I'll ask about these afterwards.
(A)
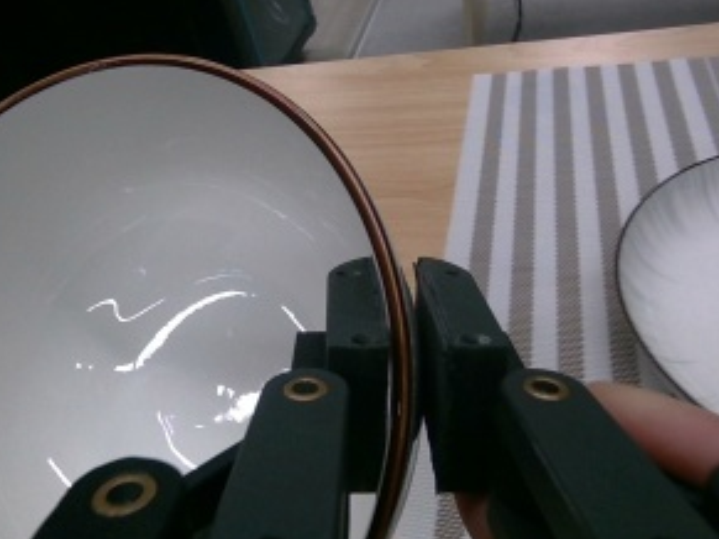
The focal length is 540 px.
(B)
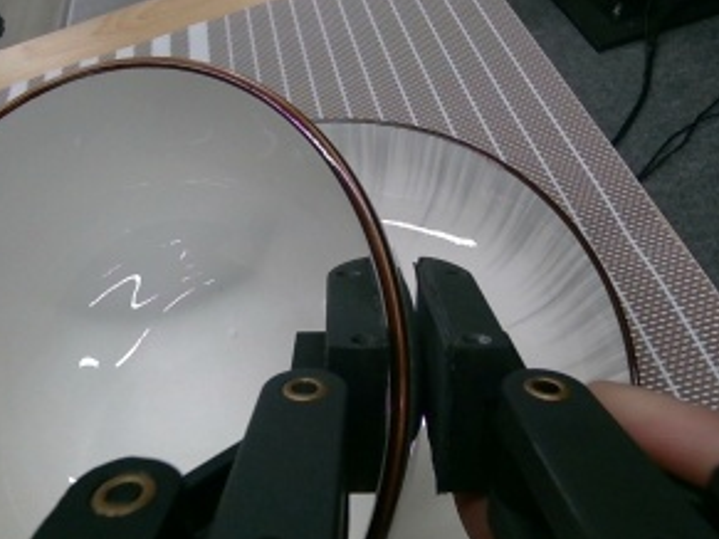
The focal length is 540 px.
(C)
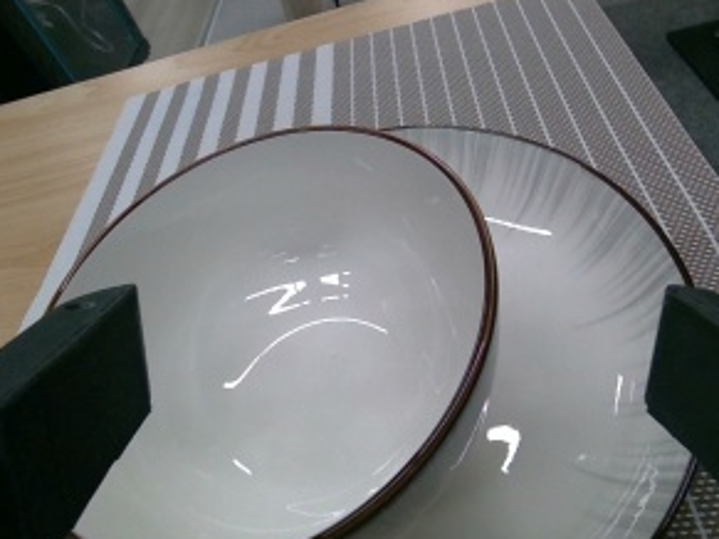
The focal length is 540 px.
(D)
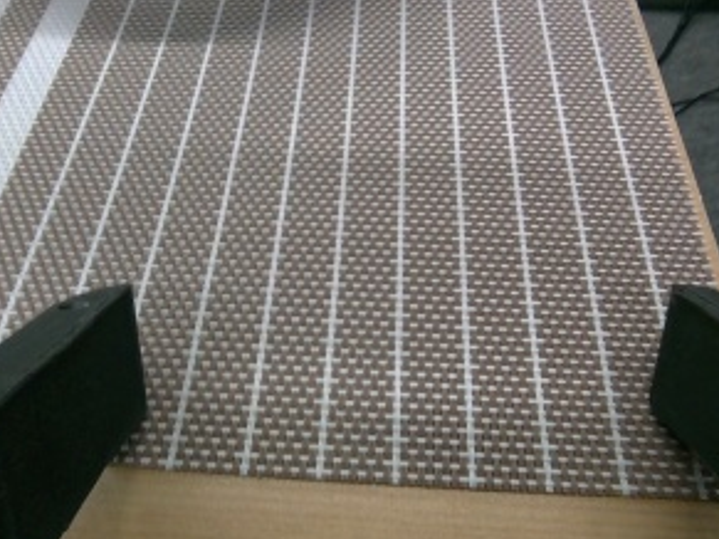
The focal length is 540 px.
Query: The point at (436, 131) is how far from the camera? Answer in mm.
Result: 128mm
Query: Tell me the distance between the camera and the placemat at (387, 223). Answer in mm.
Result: 116mm
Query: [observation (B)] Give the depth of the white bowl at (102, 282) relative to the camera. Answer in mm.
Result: 163mm
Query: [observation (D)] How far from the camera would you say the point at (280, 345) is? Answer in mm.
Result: 102mm
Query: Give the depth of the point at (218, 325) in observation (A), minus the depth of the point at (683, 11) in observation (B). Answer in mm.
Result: -1036mm
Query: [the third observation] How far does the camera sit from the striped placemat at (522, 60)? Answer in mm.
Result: 284mm
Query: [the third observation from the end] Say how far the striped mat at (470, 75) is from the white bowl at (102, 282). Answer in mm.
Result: 177mm
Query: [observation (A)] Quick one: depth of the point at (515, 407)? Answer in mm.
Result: 66mm
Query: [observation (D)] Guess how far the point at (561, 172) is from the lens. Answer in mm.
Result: 123mm
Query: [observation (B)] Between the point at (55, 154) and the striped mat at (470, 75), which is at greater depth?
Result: the striped mat at (470, 75)
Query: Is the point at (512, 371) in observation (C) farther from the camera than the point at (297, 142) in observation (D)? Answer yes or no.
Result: yes
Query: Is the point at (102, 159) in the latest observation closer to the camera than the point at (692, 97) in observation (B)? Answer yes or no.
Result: yes
